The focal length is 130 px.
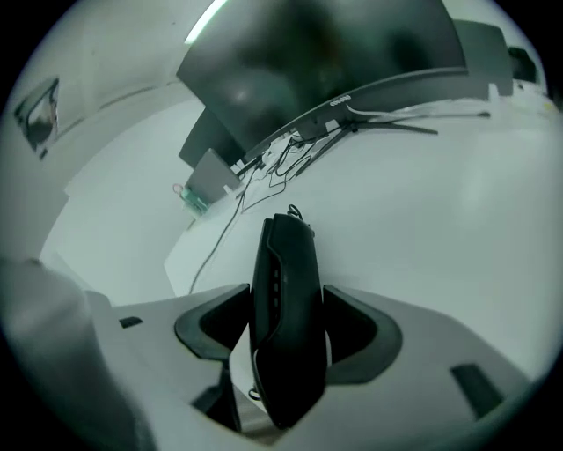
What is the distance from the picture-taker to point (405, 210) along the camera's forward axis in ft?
0.425

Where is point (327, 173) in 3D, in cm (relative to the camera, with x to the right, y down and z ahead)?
(9.7, -10.7, 27.6)

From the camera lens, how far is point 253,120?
1.038 feet

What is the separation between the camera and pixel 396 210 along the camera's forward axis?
0.138 meters

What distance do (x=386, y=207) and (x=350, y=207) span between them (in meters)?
0.052

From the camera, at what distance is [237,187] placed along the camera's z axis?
2.363 ft

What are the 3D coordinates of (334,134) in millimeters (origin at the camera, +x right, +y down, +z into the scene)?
(160, -278, 359)

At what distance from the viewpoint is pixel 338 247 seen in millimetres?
163

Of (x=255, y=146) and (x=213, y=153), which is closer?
(x=255, y=146)

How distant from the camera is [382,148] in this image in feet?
0.705

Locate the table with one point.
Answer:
[421,220]

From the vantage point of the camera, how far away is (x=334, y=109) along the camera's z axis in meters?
0.307

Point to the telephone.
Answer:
(282, 265)

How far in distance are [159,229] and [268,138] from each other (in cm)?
189.0

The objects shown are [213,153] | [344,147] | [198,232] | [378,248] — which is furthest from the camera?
[198,232]

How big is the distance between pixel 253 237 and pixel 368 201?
245 millimetres

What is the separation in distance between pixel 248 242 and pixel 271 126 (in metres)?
0.319

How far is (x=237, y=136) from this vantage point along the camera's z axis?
0.366 metres

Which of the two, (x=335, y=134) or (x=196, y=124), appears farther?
(x=196, y=124)
